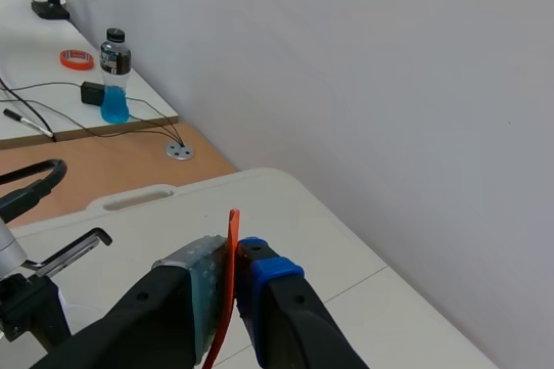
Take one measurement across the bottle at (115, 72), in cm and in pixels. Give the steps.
True size ≈ 22.0 cm
Edge pixels: (115, 29), (115, 123)
Size in the image = 123 - 29 = 94 px
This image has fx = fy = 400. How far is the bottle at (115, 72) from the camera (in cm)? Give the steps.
Depth = focal length · true size / size in the image = 400 · 22.0 / 94 = 93.6 cm
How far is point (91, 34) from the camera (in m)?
1.362
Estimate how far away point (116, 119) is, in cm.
101.2
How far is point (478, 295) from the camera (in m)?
0.657
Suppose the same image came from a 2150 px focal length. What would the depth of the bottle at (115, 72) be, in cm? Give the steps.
Depth = focal length · true size / size in the image = 2150 · 22.0 / 94 = 503.2 cm
